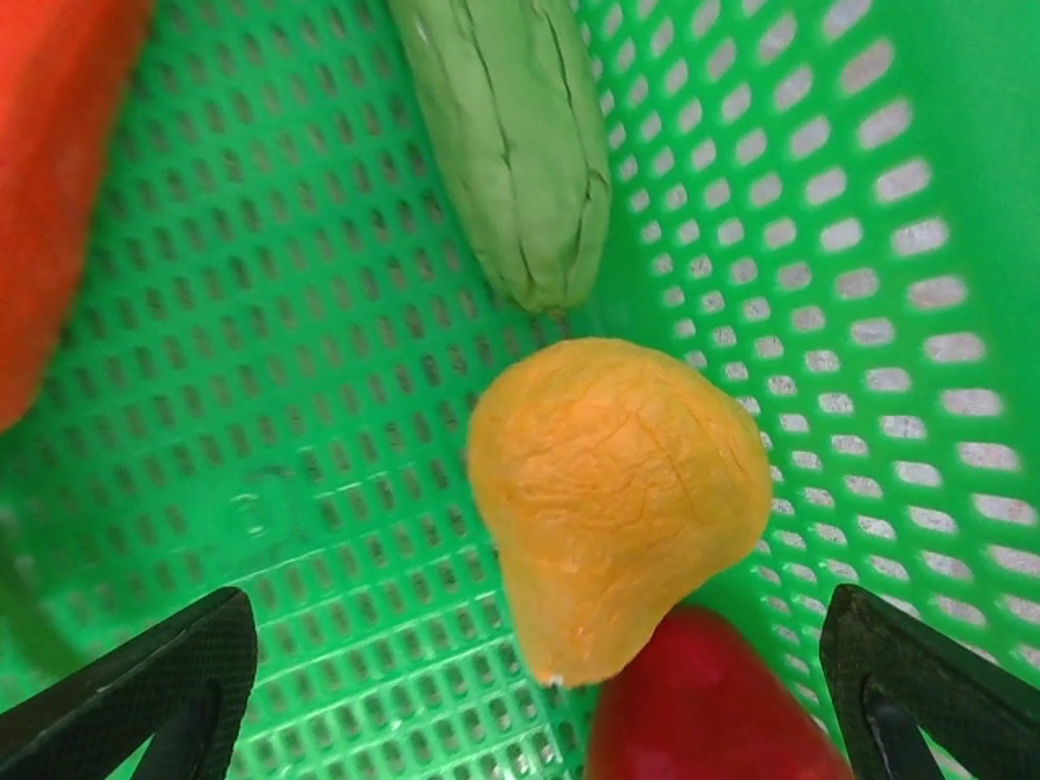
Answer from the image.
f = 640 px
The z-distance from the camera to the red fruit at (694, 710) is 13 centimetres.
The span of the big yellow fruit at (619, 472) from edge to edge is 5 centimetres.
The camera is separated from the big yellow fruit at (619, 472) by 10 centimetres.
